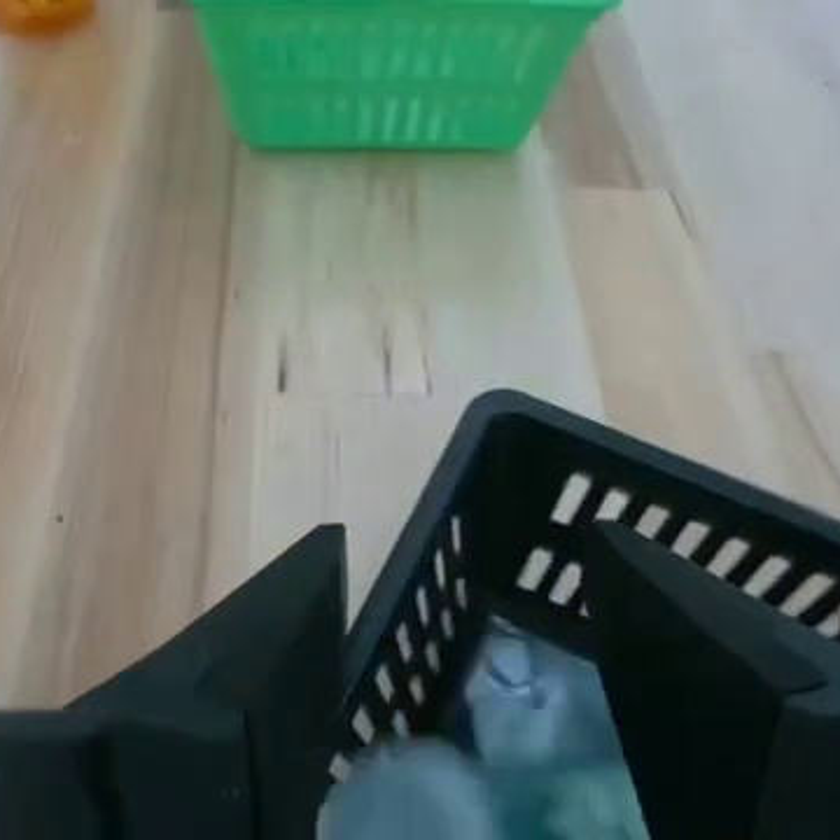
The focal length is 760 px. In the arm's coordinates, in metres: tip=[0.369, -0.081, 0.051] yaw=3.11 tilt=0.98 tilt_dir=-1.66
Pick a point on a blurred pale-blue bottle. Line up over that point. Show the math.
Blurred pale-blue bottle: at (486, 724)
Going straight down, the gripper lands at: (436, 627)
Gap right in the image ≈ 0.013 m
Gap up in the image ≈ -0.010 m
Image right, in the arm's axes = (cos(yaw), sin(yaw)) = (cos(3.11), sin(3.11)) = (-1.000, 0.032)
Image up, in the arm's axes = (-sin(yaw), cos(yaw)) = (-0.032, -1.000)
Move = gap right × image right + gap up × image up = 0.013 × (-1.000, 0.032) + (-0.010) × (-0.032, -1.000) = (-0.013, 0.010) m
Goal = tip + move = (0.369, -0.081) + (-0.013, 0.010) = (0.356, -0.071) m
Length of the move = √((-0.013)² + 0.010²) = 0.016 m
Lined up already (within 0.02 m)? 0.016 < 0.02, so yes
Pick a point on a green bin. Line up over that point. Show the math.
Green bin: at (393, 68)
Going straight down, the gripper lands at: (436, 627)
Gap right in the image ≈ -0.009 m
Gap up in the image ≈ 0.150 m
Image right, in the arm's axes = (cos(yaw), sin(yaw)) = (cos(3.11), sin(3.11)) = (-1.000, 0.032)
Image up, in the arm's axes = (-sin(yaw), cos(yaw)) = (-0.032, -1.000)
Move = gap right × image right + gap up × image up = -0.009 × (-1.000, 0.032) + 0.150 × (-0.032, -1.000) = (0.004, -0.150) m
Goal = tip + move = (0.369, -0.081) + (0.004, -0.150) = (0.373, -0.231) m
Length of the move = √(0.004² + (-0.150)²) = 0.150 m
Lined up already (within 0.02 m)? 0.150 ≥ 0.02, so no
